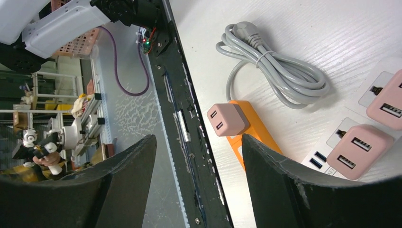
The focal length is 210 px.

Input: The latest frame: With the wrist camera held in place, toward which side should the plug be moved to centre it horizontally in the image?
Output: left
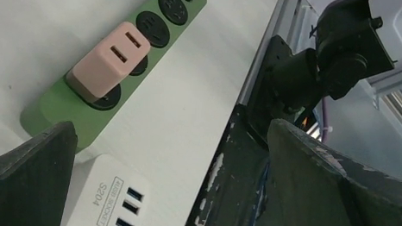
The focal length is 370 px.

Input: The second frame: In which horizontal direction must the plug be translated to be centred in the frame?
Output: right
